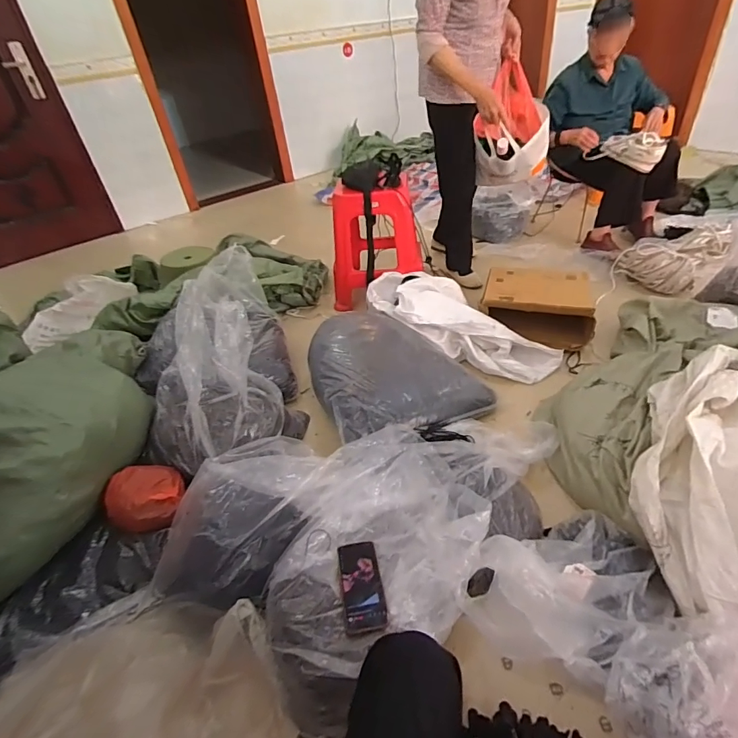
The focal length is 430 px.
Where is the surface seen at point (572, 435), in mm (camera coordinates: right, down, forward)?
(505, 164, 1060)

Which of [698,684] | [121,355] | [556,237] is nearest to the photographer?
[698,684]

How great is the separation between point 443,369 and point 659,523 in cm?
64.8

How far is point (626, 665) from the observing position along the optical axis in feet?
2.074

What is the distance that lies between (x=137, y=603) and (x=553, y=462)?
103.1cm

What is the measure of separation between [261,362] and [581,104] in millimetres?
1962

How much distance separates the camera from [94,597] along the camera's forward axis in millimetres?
924

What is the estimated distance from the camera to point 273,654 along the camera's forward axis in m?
0.759

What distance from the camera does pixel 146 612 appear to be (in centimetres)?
84.9

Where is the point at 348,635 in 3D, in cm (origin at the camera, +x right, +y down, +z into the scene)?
(-3.4, 44.5, 71.4)

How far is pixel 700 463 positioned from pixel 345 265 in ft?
4.512

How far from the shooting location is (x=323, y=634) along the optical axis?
2.333ft

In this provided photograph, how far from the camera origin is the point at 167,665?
751 millimetres

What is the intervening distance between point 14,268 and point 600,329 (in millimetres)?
2760

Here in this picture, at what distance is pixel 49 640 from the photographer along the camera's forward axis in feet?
2.849

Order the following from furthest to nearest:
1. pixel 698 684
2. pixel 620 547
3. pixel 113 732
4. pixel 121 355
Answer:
pixel 121 355
pixel 620 547
pixel 113 732
pixel 698 684

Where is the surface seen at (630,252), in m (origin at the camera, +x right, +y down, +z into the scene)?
(1.110, -0.495, 1.817)

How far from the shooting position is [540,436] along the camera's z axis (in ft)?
3.992

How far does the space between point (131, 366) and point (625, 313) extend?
1.586 metres

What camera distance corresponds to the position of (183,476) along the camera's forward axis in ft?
3.347

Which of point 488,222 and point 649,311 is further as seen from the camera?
point 488,222

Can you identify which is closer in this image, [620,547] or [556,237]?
[620,547]
